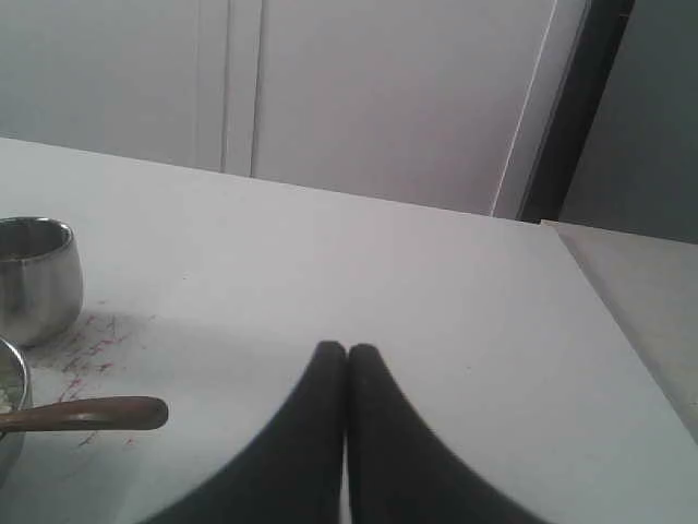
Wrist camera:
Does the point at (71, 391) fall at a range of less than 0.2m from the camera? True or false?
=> False.
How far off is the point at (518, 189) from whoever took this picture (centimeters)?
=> 114.0
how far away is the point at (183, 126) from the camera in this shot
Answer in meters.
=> 1.010
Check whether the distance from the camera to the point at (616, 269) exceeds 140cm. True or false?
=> False.
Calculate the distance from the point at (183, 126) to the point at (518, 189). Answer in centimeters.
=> 68.9
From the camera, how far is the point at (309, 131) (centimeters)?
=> 104.1
